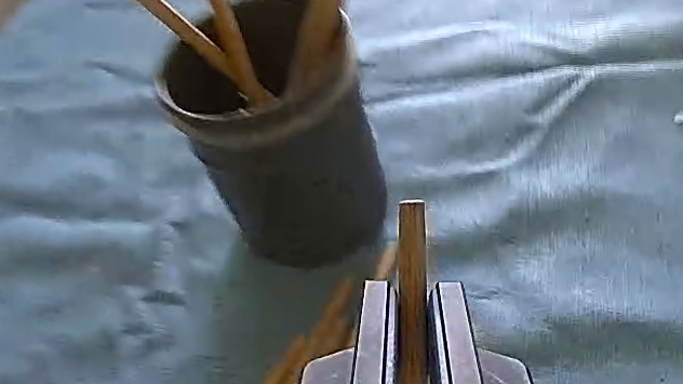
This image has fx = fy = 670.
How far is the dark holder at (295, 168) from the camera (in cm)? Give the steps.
Real size ≈ 7.2 cm
Edge pixels: (211, 179), (359, 87)
Size in pixels = √((359 − 211)² + (179 − 87)²) = 174 px
Distance from the camera = focal length × real size / size in pixels = 670 × 7.2 / 174 = 27.7 cm
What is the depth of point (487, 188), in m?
0.32
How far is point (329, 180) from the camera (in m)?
0.27
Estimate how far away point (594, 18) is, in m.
0.40
